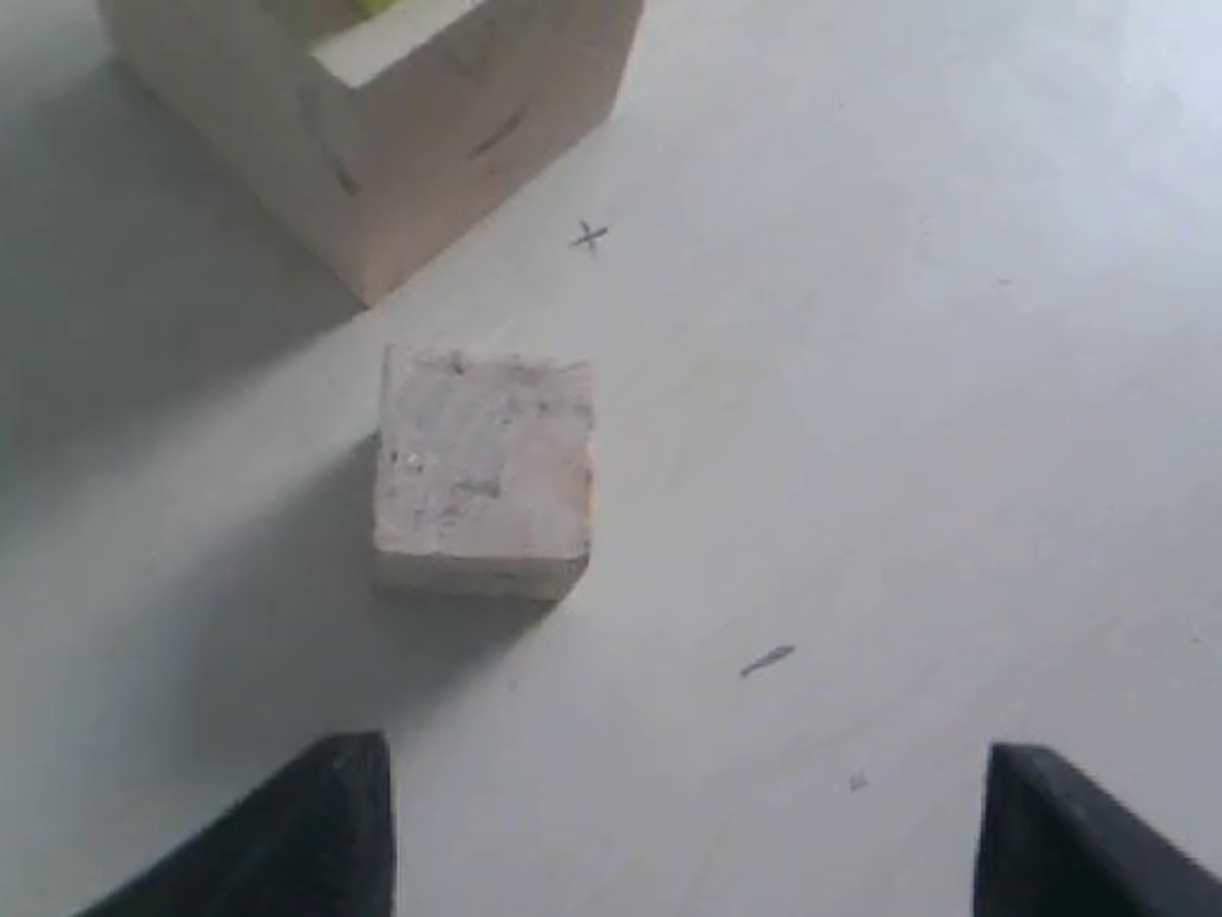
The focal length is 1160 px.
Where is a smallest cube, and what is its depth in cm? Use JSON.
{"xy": [485, 459], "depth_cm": 21.1}
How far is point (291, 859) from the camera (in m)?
0.091
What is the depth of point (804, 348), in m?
0.277
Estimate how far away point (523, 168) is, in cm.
26.3
